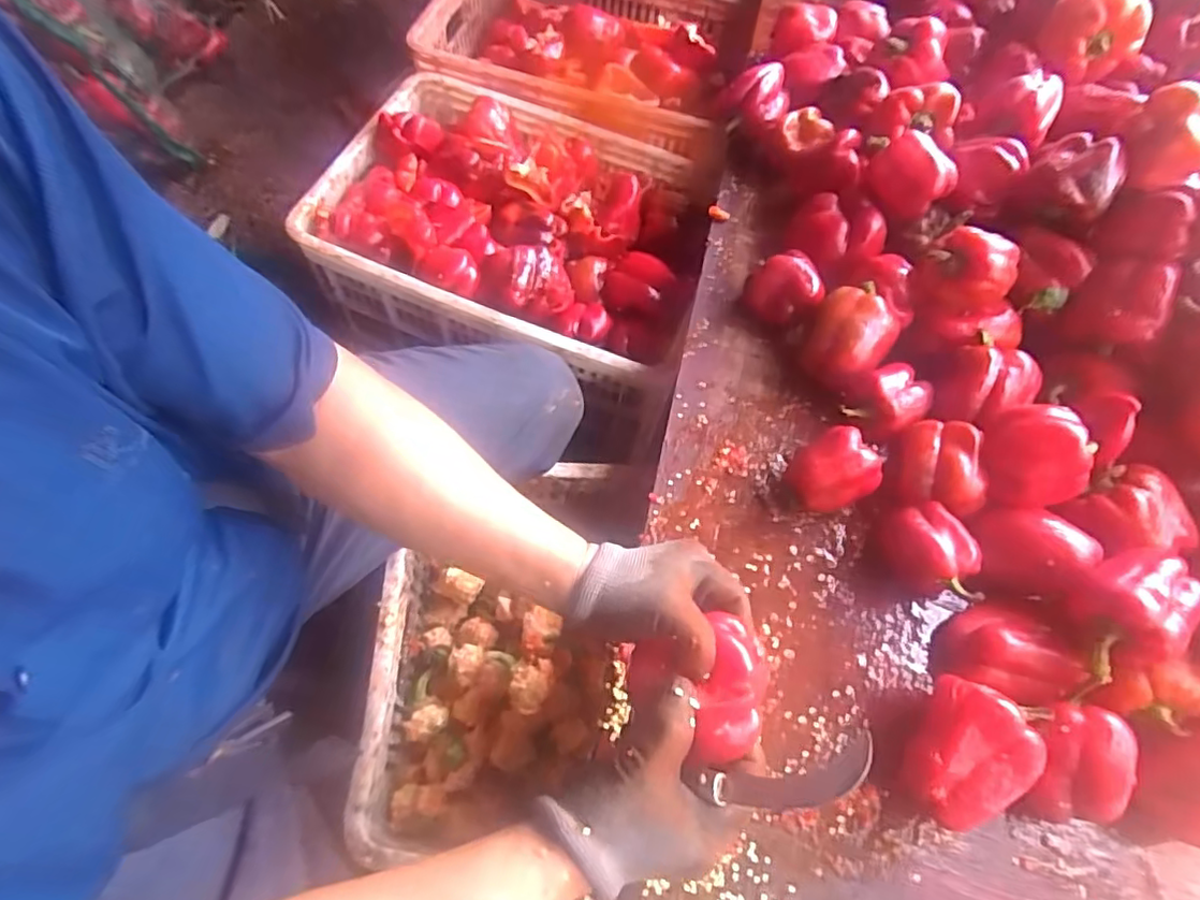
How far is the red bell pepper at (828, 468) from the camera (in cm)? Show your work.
Edge pixels: (799, 505), (876, 450)
Real size: about 8.5 cm
Size in the image = sqrt((876 - 799)^2 + (505 - 450)^2) = 95 px
Focal length: about 630 px
Distance from the camera = focal length * real size / size in the image = 630 * 8.5 / 95 = 56.4 cm
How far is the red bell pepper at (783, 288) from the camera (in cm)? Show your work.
Edge pixels: (745, 308), (814, 265)
Real size: about 8.7 cm
Size in the image = sqrt((814 - 745)^2 + (308 - 265)^2) = 81 px
Distance from the camera = focal length * real size / size in the image = 630 * 8.7 / 81 = 67.7 cm
